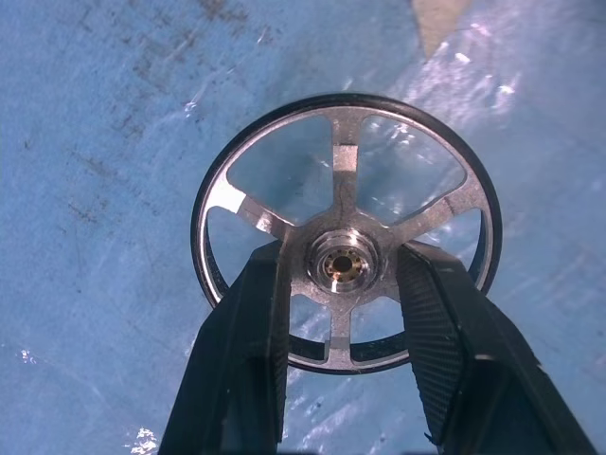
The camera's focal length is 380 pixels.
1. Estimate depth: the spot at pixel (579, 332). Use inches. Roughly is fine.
6 in.
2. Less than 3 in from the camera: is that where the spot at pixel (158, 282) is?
No.
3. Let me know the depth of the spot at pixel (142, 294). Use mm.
173 mm.
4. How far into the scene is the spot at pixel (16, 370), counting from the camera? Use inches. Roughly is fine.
7 in.
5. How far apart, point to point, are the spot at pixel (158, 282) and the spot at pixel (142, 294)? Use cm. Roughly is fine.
1 cm.
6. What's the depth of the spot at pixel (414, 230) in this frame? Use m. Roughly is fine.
0.10 m.
